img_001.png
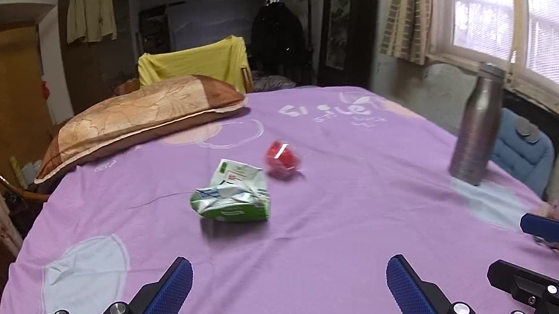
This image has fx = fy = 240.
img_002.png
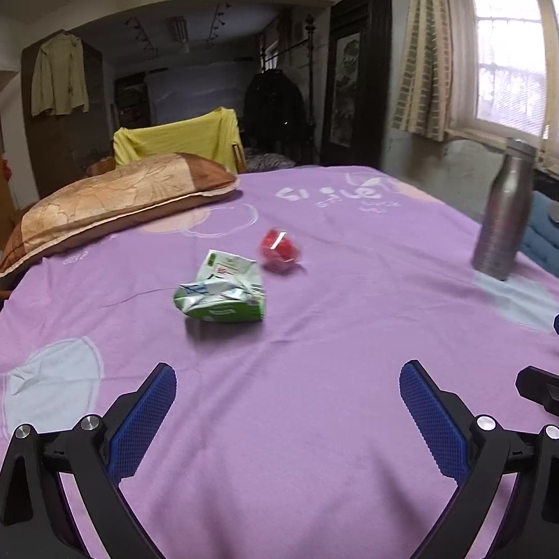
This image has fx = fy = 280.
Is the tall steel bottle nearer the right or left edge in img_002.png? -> Right
